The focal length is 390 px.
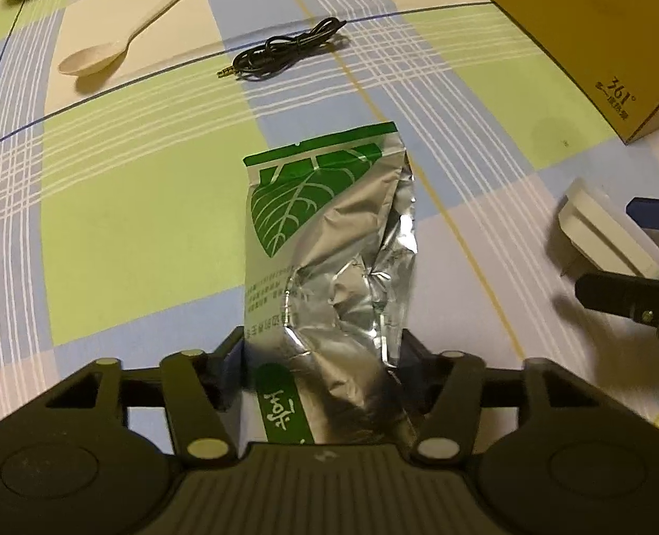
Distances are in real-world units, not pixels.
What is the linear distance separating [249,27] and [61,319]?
9.31 inches

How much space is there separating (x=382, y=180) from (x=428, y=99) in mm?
125

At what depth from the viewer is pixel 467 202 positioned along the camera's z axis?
20.4 centimetres

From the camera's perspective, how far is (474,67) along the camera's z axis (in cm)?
24.7

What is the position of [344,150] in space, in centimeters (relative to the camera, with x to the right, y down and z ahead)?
(0.6, -4.4, 14.3)

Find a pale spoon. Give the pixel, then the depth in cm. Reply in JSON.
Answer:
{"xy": [126, 38], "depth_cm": 24.0}

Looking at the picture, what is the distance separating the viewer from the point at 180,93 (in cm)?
22.4

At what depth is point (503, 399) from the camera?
91 mm

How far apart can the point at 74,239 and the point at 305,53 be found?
7.53 inches

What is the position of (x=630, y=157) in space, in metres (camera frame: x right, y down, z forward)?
(0.233, -0.080, 0.228)

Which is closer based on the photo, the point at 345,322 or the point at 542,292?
the point at 345,322

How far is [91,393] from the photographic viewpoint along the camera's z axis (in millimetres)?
81

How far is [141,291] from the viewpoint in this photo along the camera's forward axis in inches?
7.02

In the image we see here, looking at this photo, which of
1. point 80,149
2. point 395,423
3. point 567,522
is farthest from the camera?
point 80,149

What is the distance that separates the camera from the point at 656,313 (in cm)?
11.5

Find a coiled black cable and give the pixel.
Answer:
[289,49]

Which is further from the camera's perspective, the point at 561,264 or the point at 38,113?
the point at 38,113

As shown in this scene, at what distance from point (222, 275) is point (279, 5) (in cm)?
22.7

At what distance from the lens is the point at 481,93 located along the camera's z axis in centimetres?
23.7
